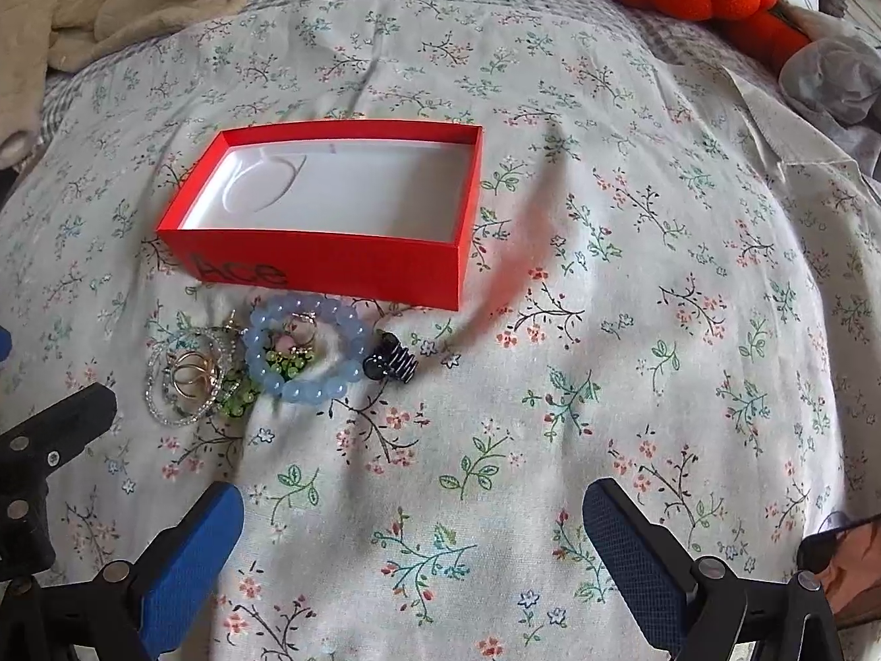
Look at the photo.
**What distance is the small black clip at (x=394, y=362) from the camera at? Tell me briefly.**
The distance between the lens and the small black clip at (x=394, y=362) is 19.8 centimeters.

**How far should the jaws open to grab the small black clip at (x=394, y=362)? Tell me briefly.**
The real-world width of the small black clip at (x=394, y=362) is close to 2.3 centimeters.

